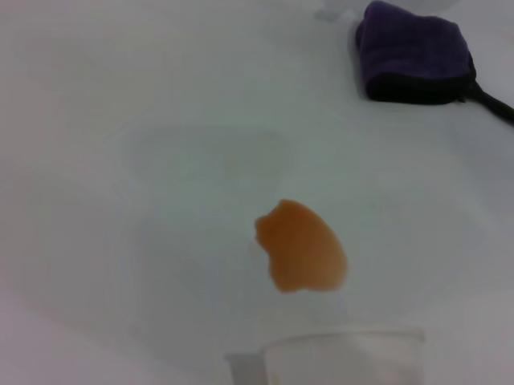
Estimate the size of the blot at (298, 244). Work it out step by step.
Actual size: about 6.2 cm
Edge pixels: (280, 200), (318, 290)
Apparent size = sqrt((318 - 280)^2 + (290 - 200)^2) = 98 px
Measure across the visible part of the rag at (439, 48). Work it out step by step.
Actual size: about 6.7 cm
Edge pixels: (430, 104), (445, 19)
Apparent size = sqrt((445 - 430)^2 + (104 - 19)^2) = 86 px
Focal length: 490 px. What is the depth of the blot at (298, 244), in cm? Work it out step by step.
Depth = focal length * actual size / apparent size = 490 * 6.2 / 98 = 31.0 cm
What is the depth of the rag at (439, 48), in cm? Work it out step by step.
Depth = focal length * actual size / apparent size = 490 * 6.7 / 86 = 38.2 cm
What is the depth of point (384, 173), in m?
0.344
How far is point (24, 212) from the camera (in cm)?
27.6
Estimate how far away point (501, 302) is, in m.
0.302
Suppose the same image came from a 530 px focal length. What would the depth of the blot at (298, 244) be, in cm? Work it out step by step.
Depth = focal length * actual size / apparent size = 530 * 6.2 / 98 = 33.5 cm
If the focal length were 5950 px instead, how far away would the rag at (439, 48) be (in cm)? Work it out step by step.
Depth = focal length * actual size / apparent size = 5950 * 6.7 / 86 = 463.5 cm
